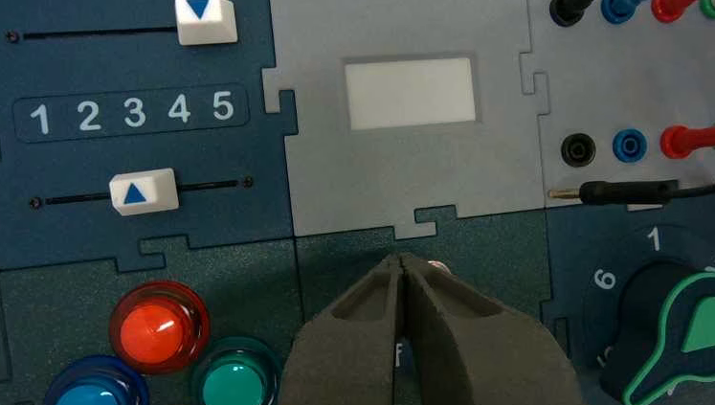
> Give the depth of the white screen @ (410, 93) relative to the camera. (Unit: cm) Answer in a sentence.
It's about 15.6 centimeters away.
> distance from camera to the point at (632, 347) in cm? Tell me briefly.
15.5 centimeters, roughly.
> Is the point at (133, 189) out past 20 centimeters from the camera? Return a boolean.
False
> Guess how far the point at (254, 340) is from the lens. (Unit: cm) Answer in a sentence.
The depth is 15.2 centimeters.
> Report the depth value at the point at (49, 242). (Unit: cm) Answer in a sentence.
I'd say 14.4 centimeters.
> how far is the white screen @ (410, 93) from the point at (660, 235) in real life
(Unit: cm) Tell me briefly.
12.1 centimeters or so.
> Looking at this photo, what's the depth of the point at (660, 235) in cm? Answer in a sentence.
The depth is 16.8 centimeters.
